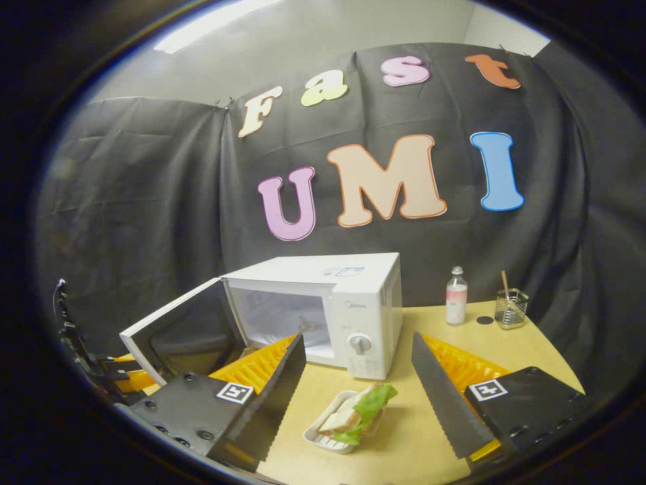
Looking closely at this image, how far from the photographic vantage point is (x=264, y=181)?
0.89 meters

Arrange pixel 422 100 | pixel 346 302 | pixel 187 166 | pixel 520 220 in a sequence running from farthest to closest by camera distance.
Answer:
pixel 187 166 → pixel 422 100 → pixel 520 220 → pixel 346 302

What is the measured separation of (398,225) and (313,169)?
0.39 m

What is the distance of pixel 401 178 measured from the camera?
615mm

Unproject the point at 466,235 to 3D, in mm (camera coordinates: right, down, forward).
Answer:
(429, -27, 544)

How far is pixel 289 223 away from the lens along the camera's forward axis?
84.7 cm

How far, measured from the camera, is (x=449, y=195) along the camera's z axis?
1.810ft

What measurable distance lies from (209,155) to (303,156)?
654 millimetres

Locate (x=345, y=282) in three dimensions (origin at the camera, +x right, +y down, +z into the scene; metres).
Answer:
(0.038, 0.078, 0.362)

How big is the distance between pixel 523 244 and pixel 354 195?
0.60 metres

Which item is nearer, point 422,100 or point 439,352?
point 439,352

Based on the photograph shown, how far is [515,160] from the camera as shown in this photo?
16.38 inches

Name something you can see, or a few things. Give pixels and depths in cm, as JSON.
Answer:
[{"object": "bottle", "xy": [456, 305], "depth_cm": 47.5}, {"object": "white microwave", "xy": [345, 300], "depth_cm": 33.3}, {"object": "stick", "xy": [505, 285], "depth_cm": 41.9}]

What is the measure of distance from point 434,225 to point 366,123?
18.46 inches

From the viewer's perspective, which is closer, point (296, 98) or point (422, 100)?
point (422, 100)

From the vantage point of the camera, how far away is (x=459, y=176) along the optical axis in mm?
525

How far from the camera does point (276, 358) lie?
0.354 ft

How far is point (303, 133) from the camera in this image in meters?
0.77
